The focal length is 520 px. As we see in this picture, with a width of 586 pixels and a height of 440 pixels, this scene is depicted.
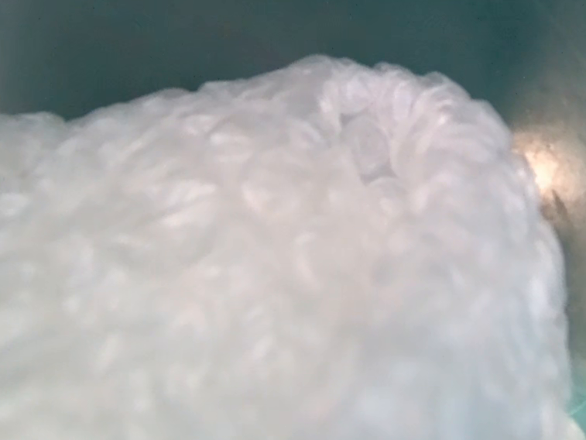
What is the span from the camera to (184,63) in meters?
0.11

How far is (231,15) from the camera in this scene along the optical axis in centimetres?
10.3

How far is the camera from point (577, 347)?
12.8 cm

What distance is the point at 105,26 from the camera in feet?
0.36

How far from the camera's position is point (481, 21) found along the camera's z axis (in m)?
0.09

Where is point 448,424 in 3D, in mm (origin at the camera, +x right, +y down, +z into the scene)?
(19, 23, 66)

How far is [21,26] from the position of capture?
0.11m

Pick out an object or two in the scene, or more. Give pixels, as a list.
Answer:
- bubble wrap (130, 328)

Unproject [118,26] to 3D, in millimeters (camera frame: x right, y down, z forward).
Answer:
(-35, -37, 108)

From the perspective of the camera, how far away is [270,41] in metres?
0.10

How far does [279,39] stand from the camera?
103 mm
